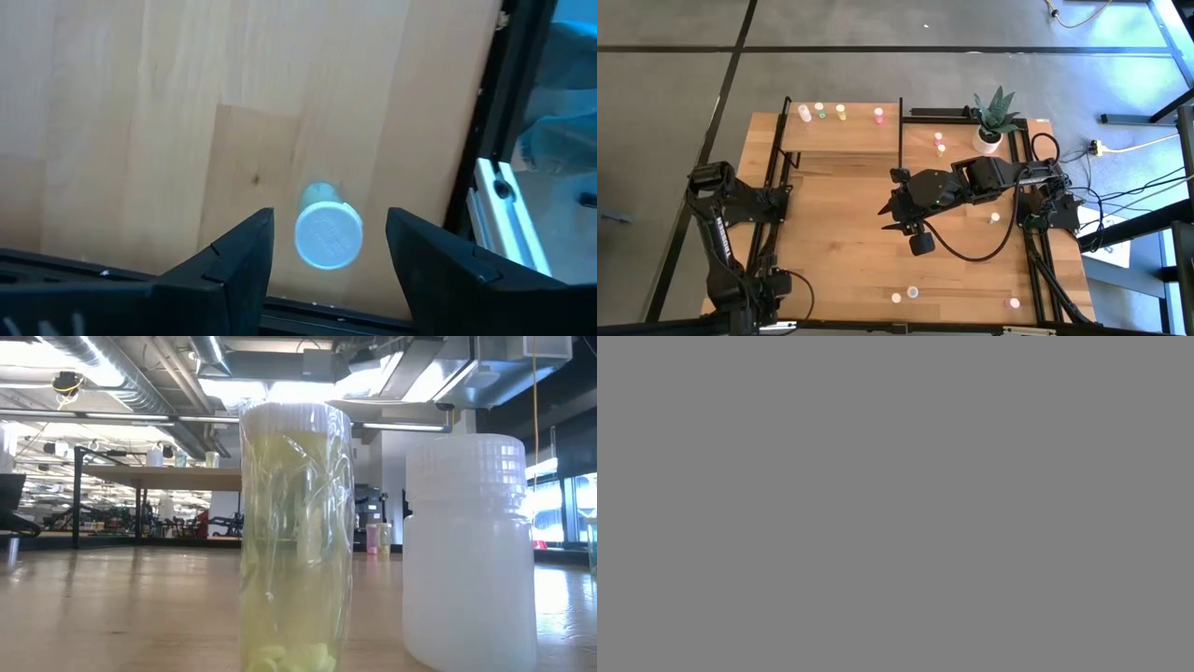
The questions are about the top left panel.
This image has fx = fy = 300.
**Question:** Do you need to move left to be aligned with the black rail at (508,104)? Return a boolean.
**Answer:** false

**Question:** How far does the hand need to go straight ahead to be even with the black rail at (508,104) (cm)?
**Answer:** The forward offset of the black rail at (508,104) from the gripper's fingertips along the tool axis is 8.0cm.

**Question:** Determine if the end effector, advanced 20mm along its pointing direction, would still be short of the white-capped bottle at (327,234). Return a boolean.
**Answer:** false

